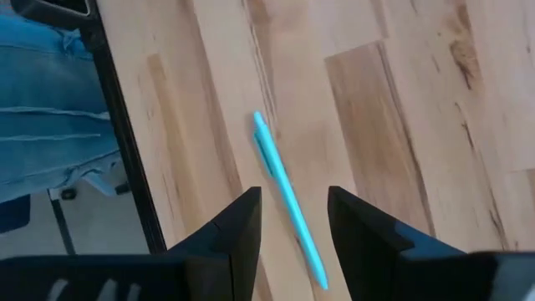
After a 0.2 meters push forward along its pointing axis, is the end effector still shy of the teal pen at pixel [264, 141]?
=> no
How far must I translate sideways so my jaws align with the teal pen at pixel [264, 141]?
=> 0.017 meters to the left
